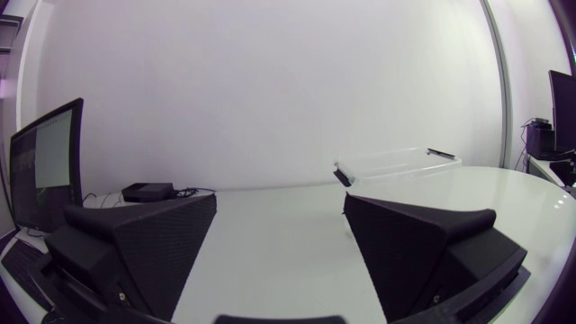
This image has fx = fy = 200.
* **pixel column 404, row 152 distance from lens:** 481 mm
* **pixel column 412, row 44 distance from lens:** 701 mm
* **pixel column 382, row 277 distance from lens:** 63 mm
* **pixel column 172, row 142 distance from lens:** 804 mm
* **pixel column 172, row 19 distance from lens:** 707 mm
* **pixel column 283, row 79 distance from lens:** 752 mm
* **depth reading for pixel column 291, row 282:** 313 mm
